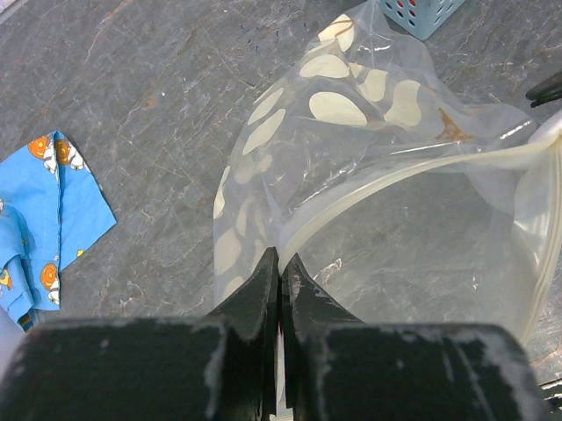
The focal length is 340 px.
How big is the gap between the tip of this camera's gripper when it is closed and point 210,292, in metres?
0.25

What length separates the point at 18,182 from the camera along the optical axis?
0.45 metres

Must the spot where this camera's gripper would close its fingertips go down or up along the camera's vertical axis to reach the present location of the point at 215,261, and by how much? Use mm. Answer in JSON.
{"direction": "down", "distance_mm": 37}

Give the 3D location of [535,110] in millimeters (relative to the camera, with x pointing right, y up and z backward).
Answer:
(220, 88, -300)

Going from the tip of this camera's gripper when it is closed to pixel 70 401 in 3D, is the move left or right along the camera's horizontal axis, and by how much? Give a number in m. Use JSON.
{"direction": "left", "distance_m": 0.016}

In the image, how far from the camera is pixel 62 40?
0.48 meters

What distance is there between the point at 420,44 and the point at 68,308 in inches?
20.12

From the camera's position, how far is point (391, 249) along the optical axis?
1.067 ft

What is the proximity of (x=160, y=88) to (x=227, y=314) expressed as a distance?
1.337 feet

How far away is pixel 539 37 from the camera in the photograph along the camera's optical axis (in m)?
0.30

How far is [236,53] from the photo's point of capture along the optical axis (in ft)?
1.29

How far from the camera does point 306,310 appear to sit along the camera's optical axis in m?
0.08

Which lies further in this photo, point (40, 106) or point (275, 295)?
point (40, 106)

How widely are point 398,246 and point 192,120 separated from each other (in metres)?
0.27

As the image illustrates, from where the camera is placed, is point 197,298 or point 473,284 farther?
point 197,298

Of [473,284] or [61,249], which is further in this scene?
[61,249]

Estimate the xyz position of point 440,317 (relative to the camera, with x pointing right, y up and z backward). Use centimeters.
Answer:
(13.9, -9.8, -30.7)

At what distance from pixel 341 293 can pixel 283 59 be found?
0.845ft

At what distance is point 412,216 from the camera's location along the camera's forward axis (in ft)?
1.06

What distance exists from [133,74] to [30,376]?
1.568ft

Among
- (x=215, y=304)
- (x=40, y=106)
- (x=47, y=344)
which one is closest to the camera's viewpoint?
(x=47, y=344)

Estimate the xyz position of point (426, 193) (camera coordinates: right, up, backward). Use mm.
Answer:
(131, 16, -321)

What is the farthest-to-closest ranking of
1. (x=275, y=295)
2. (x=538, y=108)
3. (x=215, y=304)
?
(x=215, y=304)
(x=538, y=108)
(x=275, y=295)

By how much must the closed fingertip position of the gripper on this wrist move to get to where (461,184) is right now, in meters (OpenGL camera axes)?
(0.163, 0.042, -0.163)

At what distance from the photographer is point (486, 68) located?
315 mm

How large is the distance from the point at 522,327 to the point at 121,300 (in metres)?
0.42

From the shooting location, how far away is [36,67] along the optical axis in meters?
0.49
